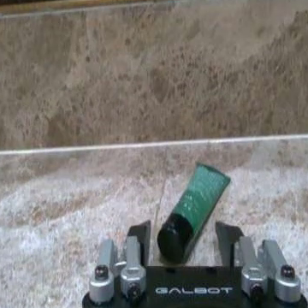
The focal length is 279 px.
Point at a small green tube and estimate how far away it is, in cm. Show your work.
Position in the image: (192, 206)
Edge pixels: (165, 259), (215, 168)
Apparent size = sqrt((215 - 165)^2 + (259 - 168)^2) = 104 px
Actual size ≈ 9.1 cm
Distance from the camera = focal length * actual size / apparent size = 279 * 9.1 / 104 = 24.4 cm
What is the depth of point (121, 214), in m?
0.258
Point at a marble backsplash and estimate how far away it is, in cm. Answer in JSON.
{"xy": [168, 72], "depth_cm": 30.0}
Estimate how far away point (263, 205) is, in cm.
25.2
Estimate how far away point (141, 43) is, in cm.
29.2
